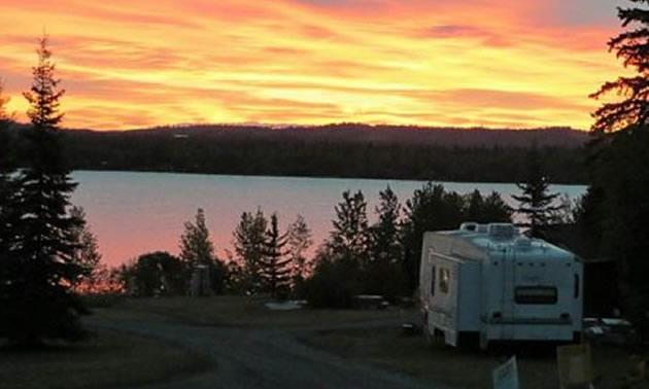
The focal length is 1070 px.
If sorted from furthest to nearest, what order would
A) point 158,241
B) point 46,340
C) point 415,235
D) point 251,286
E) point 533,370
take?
point 158,241, point 251,286, point 415,235, point 46,340, point 533,370

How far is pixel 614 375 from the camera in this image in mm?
17188

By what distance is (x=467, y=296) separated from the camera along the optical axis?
20.0 meters

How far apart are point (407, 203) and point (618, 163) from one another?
3518 cm

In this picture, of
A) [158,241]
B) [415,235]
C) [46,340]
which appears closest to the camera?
[46,340]

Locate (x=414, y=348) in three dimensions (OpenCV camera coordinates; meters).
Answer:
(1.89, 3.23, 22.42)

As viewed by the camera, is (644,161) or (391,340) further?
(391,340)

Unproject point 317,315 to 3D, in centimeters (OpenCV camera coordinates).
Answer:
(-19, 350, 3095)

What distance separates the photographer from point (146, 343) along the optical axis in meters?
24.0

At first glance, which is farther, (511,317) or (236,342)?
(236,342)

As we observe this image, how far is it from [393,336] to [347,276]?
12.1 metres

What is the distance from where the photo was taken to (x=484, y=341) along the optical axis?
1994 centimetres

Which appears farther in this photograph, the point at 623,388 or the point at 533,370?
the point at 533,370

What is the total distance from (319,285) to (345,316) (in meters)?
4.06

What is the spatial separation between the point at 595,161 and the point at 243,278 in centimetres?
3220

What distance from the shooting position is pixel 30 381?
53.3ft

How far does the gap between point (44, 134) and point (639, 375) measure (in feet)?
61.7

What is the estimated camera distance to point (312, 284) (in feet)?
113

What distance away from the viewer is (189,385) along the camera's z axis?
16.1 metres

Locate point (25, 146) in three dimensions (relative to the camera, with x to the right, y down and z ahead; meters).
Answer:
(-6.33, -1.01, 22.62)

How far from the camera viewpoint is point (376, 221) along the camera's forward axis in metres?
67.1

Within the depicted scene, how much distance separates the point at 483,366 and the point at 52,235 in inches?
381

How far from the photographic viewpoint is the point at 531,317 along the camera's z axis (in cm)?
1975
